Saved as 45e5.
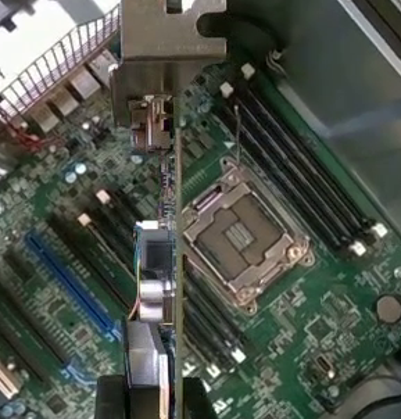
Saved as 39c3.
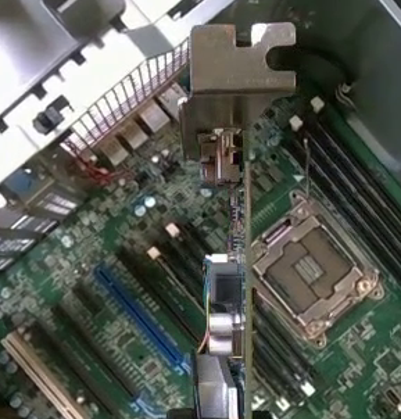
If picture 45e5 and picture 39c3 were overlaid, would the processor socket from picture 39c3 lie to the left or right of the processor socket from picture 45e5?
right
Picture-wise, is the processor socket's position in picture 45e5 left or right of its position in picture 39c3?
left
